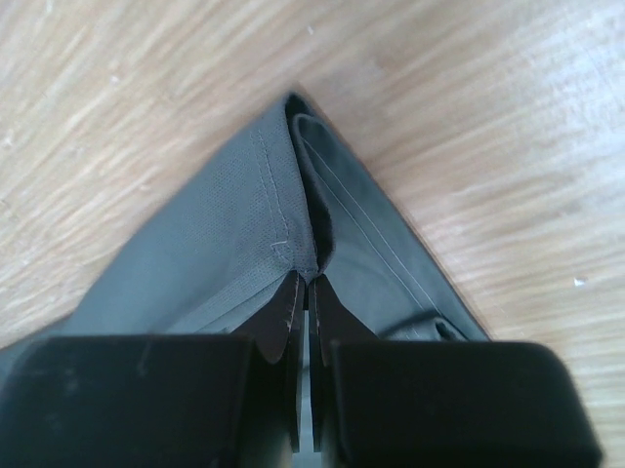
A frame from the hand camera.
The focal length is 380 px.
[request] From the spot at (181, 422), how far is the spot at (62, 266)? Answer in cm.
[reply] 30.3
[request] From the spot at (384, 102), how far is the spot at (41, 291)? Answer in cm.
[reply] 31.0
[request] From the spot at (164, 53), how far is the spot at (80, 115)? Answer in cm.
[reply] 7.0
